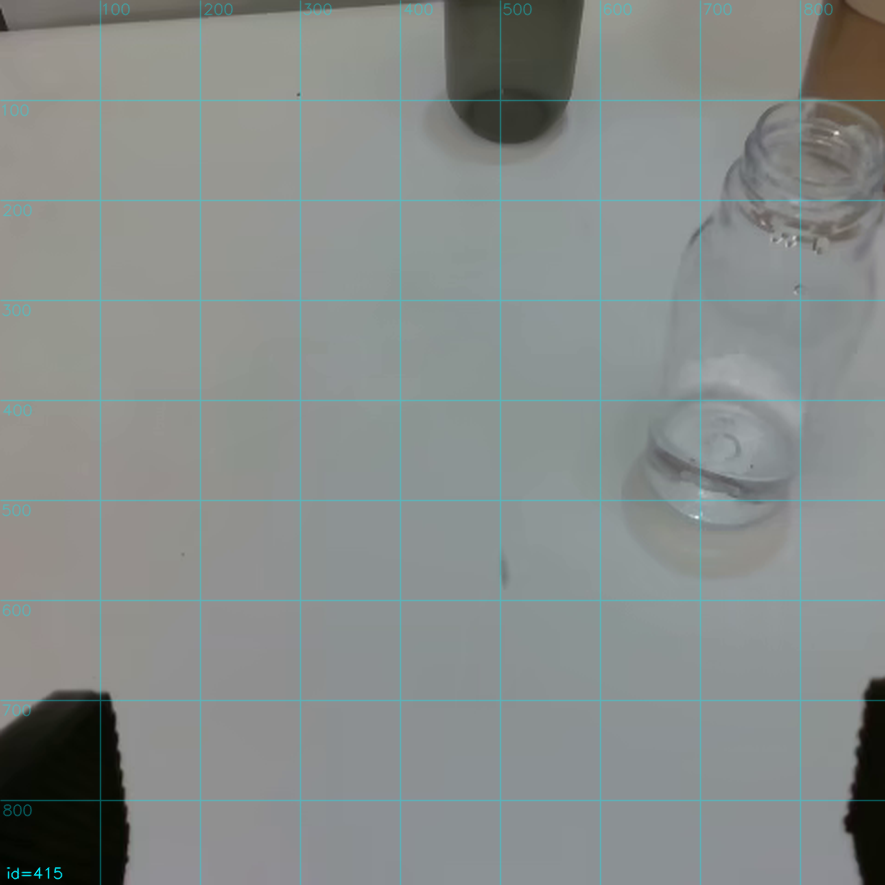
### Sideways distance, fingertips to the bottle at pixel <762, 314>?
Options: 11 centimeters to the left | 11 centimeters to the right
11 centimeters to the right

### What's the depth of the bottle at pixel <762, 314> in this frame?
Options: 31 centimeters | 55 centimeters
31 centimeters

